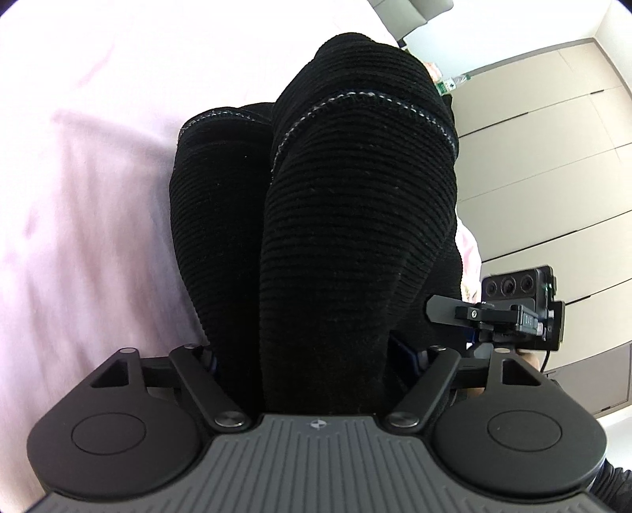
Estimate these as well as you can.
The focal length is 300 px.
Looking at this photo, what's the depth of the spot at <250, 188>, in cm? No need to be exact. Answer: 11 centimeters from the camera.
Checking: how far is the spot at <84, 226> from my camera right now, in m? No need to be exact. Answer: Approximately 0.11 meters.
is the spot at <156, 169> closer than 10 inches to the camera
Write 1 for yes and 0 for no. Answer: 1
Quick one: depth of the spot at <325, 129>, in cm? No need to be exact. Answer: 8 centimeters or so.
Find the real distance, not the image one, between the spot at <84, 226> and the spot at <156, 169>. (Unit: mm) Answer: 58 millimeters or so.
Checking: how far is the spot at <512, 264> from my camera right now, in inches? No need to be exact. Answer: The depth is 53 inches.
